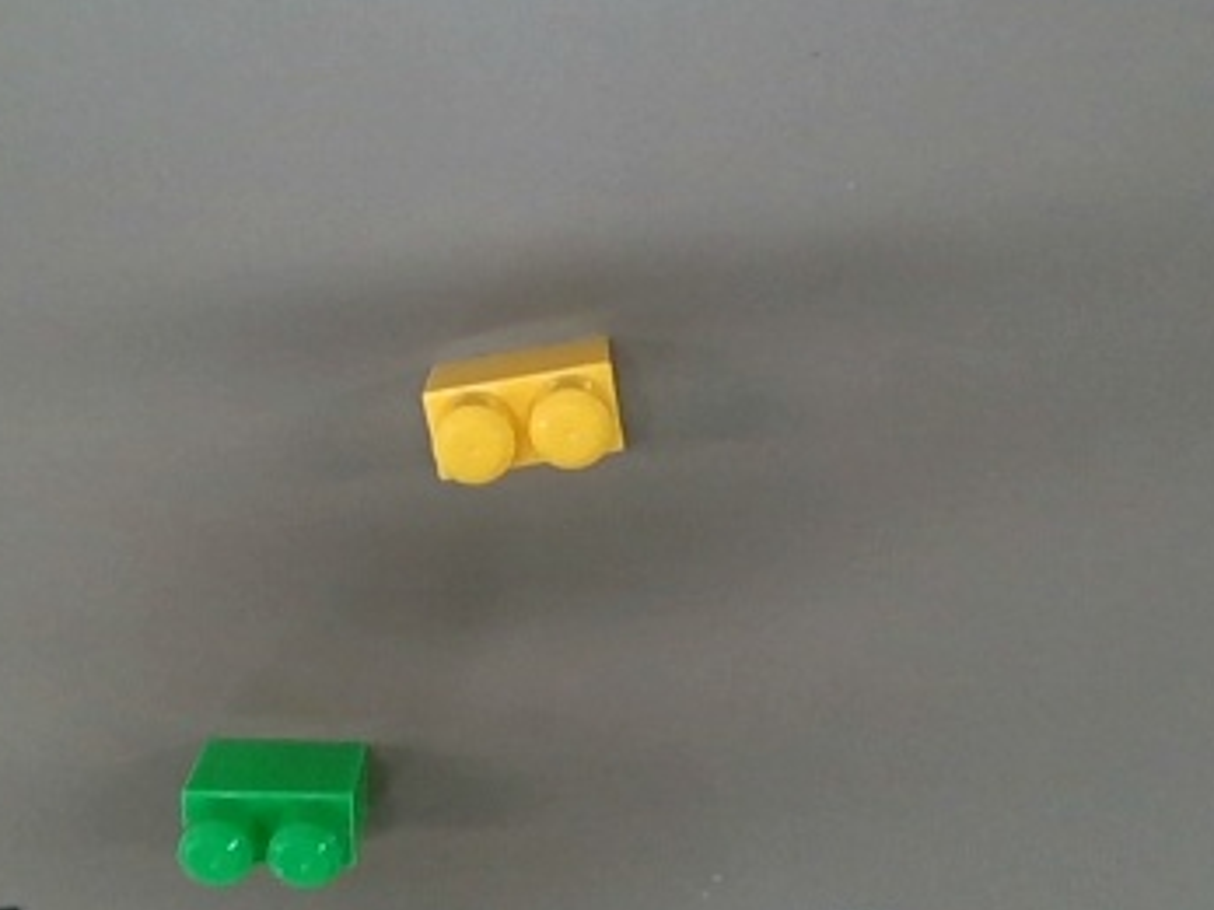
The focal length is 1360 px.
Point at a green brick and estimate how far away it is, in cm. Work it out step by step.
Location: (264, 799)
Endpoints: (185, 809), (367, 817)
Size in pixels = sqrt((367 - 185)^2 + (817 - 809)^2) = 182 px
Physical size ≈ 6.6 cm
Depth = focal length * physical size / size in pixels = 1360 * 6.6 / 182 = 49.3 cm
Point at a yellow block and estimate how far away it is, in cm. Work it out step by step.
Location: (526, 407)
Endpoints: (431, 430), (613, 397)
Size in pixels = sqrt((613 - 431)^2 + (430 - 397)^2) = 185 px
Physical size ≈ 5.9 cm
Depth = focal length * physical size / size in pixels = 1360 * 5.9 / 185 = 43.4 cm
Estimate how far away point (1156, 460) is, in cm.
48.5
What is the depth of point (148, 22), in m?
0.44
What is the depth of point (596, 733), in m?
0.52
